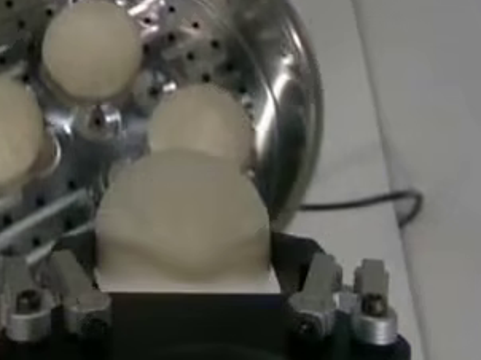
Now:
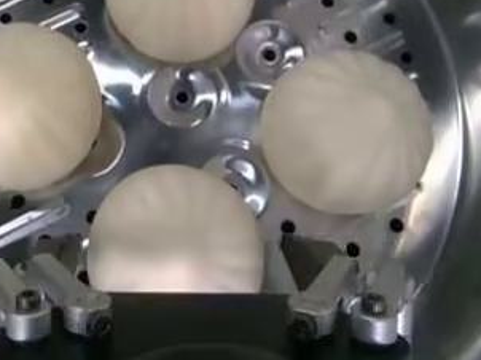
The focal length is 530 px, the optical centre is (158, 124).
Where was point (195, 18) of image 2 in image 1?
[103, 68]
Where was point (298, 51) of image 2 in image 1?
[172, 86]
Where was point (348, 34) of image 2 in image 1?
[204, 76]
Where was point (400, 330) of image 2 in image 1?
on the gripper
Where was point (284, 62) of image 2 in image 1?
[163, 94]
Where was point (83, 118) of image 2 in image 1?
[33, 137]
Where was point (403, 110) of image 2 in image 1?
[233, 118]
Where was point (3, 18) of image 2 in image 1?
out of view
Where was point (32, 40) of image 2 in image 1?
out of view
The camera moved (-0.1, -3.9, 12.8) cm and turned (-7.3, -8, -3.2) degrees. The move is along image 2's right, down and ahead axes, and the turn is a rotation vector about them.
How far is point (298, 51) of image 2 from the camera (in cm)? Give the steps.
Same point in image 1: (172, 86)
Lens distortion: small
With the camera's turn undone = (172, 86) rotated by (7.3, 8, 3.2) degrees = (252, 19)
Disparity in x = 252 - 298 = -46 px
Pixels from centre = 252 - 158 = 94 px
Depth = (focal length * move right - pixels from centre * move ahead) / disparity = (530 * (-0.1) - 94 * 12.8) / (-46) = (-53 - 1203.2) / (-46) = -1256.2 / (-46) = 27.3 cm
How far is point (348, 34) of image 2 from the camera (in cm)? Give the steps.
Same point in image 1: (204, 76)
Lens distortion: small
With the camera's turn undone = (204, 76) rotated by (7.3, 8, 3.2) degrees = (286, 10)
Disparity in x = 286 - 348 = -62 px
Pixels from centre = 286 - 158 = 128 px
Depth = (focal length * move right - pixels from centre * move ahead) / disparity = (530 * (-0.1) - 128 * 12.8) / (-62) = (-53 - 1638.4) / (-62) = -1691.4 / (-62) = 27.3 cm
